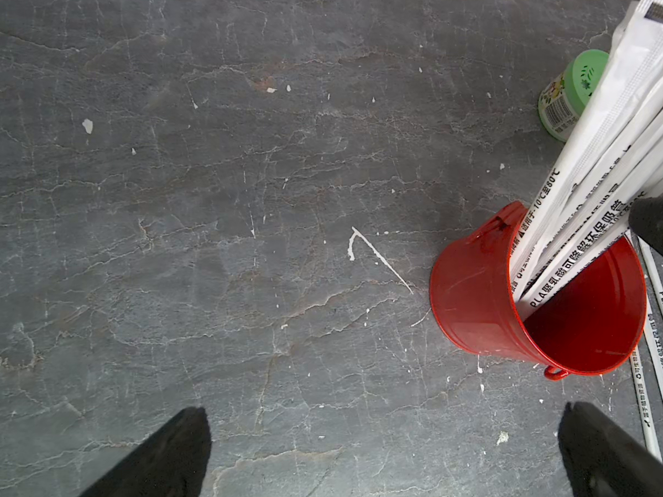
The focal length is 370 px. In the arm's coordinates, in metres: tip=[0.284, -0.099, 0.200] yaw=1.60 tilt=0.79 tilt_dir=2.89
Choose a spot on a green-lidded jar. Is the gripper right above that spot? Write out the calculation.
Green-lidded jar: at (566, 95)
Spot straight below the gripper: (316, 371)
Offset right in the picture ≈ 0.208 m
Offset up in the picture ≈ 0.217 m
Picture right, in the arm's axes = (cos(yaw), sin(yaw)) = (cos(1.60), sin(1.60)) = (-0.029, 1.000)
Picture up, in the arm's axes = (-sin(yaw), cos(yaw)) = (-1.000, -0.029)
Move = offset right × picture right + offset up × picture up = 0.208 × (-0.029, 1.000) + 0.217 × (-1.000, -0.029) = (-0.223, 0.202) m
New position = tip + move = (0.284, -0.099) + (-0.223, 0.202) = (0.061, 0.103) m
Distance to move = √((-0.223)² + 0.202²) = 0.301 m
Lined up (within 0.02 m)? 0.301 ≥ 0.02, so no
